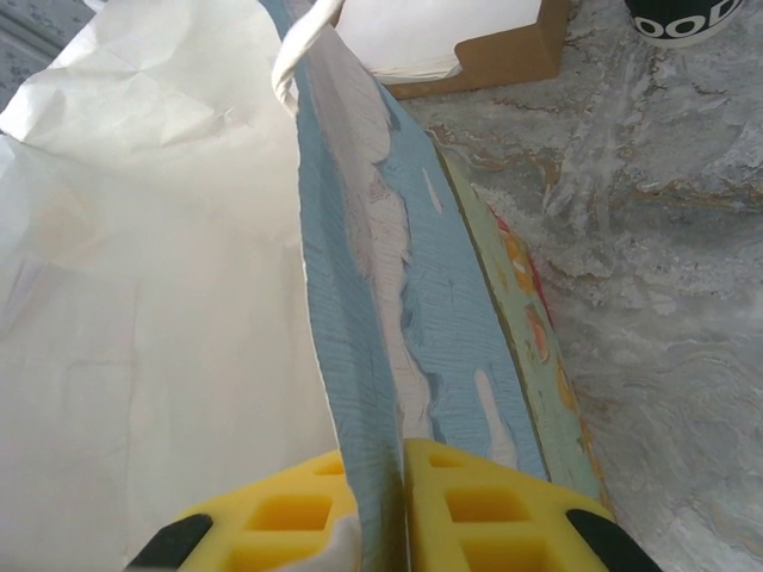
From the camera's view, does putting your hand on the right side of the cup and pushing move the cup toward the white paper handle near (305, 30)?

Yes

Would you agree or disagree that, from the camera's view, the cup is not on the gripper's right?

Disagree

